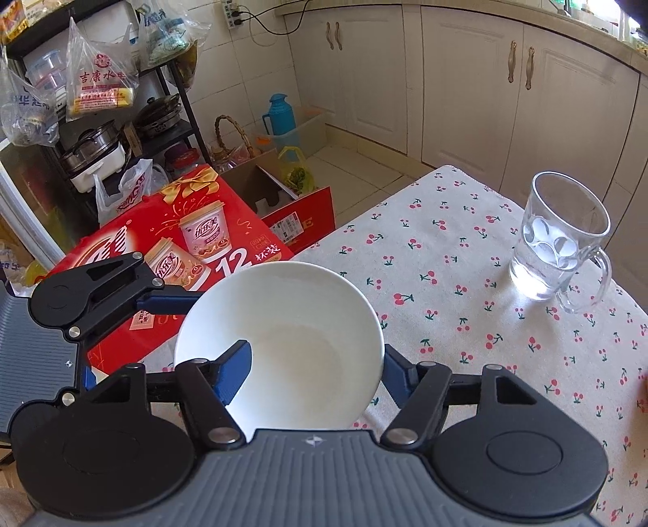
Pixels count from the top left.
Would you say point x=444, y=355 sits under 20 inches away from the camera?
Yes
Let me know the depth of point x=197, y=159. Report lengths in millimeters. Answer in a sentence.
Looking through the camera, point x=197, y=159 is about 1185 millimeters away.
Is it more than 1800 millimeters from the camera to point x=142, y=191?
No
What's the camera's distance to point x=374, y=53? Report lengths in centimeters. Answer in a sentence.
Looking through the camera, point x=374, y=53 is about 98.1 centimeters away.
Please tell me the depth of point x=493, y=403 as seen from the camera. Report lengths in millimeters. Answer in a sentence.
Point x=493, y=403 has a depth from the camera of 64 millimeters.
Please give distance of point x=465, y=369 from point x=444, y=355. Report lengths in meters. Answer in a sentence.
The straight-line distance between point x=465, y=369 and point x=444, y=355 is 0.021 meters.
